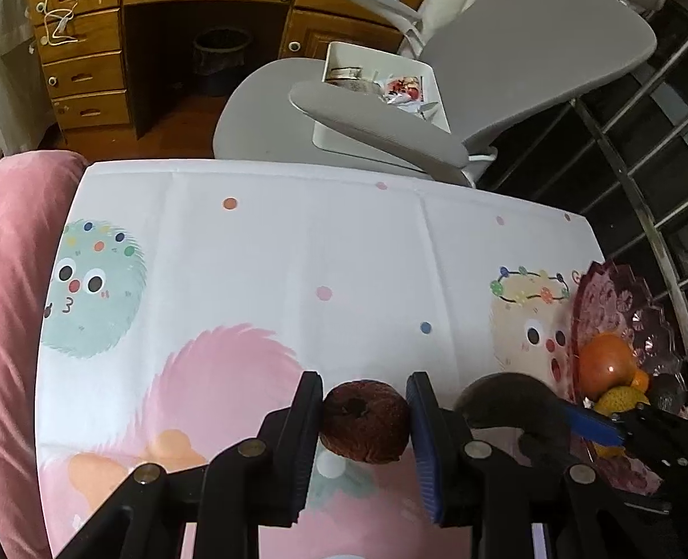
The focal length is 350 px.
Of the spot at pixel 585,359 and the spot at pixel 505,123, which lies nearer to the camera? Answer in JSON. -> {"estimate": "spot at pixel 585,359"}
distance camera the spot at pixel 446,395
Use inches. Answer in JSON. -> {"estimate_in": 10.4}
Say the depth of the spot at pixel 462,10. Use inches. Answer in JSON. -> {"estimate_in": 23.8}
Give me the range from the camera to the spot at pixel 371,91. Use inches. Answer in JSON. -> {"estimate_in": 26.8}
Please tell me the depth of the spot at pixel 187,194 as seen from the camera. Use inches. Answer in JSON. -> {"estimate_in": 11.0}
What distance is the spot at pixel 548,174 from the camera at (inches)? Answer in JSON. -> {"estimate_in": 27.2}
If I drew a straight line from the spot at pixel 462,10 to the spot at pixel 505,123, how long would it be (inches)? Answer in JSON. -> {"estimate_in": 17.5}
